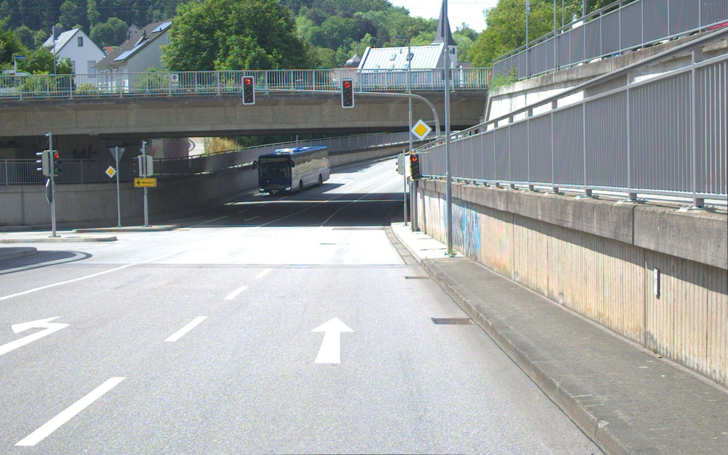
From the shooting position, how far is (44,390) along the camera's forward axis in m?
10.2

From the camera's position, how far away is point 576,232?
52.7 ft

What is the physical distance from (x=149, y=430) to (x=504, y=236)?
55.0 feet

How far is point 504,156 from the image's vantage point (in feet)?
82.8

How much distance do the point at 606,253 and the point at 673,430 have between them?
630cm

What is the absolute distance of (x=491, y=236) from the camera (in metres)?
27.5

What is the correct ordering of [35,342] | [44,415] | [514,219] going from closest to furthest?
1. [44,415]
2. [35,342]
3. [514,219]

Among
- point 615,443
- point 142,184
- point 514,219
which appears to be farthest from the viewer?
point 142,184

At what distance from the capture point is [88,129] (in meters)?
66.2

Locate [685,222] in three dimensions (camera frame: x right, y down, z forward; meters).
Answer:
(2.50, 0.00, 10.05)

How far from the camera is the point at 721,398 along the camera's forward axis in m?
8.87

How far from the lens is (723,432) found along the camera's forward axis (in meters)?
7.58

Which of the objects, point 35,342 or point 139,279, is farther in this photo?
point 139,279

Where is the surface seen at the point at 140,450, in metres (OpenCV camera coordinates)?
(-1.35, 1.38, 7.92)

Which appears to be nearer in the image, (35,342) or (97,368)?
(97,368)

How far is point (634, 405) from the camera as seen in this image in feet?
28.5

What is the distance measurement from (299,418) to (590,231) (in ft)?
19.9

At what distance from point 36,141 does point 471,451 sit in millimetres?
70567

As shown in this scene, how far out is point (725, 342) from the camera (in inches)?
367

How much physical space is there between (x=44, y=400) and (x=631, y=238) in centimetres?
553

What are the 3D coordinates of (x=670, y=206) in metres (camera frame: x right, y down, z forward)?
(2.85, -0.15, 12.00)

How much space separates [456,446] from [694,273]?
3059 millimetres

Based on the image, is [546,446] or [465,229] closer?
[546,446]
